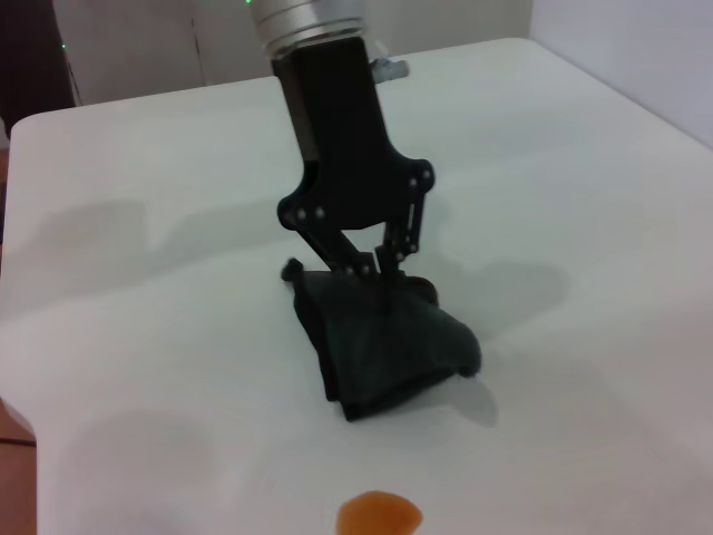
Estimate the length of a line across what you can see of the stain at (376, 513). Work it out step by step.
Actual size: about 4.0 cm
Opposite edges: (339, 513), (420, 513)
Size in pixels = 420 - 339 = 81 px
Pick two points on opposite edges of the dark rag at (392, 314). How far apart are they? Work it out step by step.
Actual size: about 8.2 cm
Opposite edges: (313, 344), (436, 298)
Size in pixels = sqrt((436 - 313)^2 + (344 - 298)^2) = 131 px
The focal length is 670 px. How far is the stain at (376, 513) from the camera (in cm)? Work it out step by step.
Distance from the camera = focal length * actual size / size in pixels = 670 * 4.0 / 81 = 33.1 cm
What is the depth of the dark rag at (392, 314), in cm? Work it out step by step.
Distance from the camera = focal length * actual size / size in pixels = 670 * 8.2 / 131 = 41.9 cm
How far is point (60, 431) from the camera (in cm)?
37.1
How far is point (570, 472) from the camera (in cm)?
35.0
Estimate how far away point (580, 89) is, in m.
0.722
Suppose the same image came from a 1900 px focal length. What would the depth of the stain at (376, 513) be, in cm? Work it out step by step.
Distance from the camera = focal length * actual size / size in pixels = 1900 * 4.0 / 81 = 93.8 cm
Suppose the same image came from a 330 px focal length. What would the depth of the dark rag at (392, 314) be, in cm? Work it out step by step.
Distance from the camera = focal length * actual size / size in pixels = 330 * 8.2 / 131 = 20.7 cm
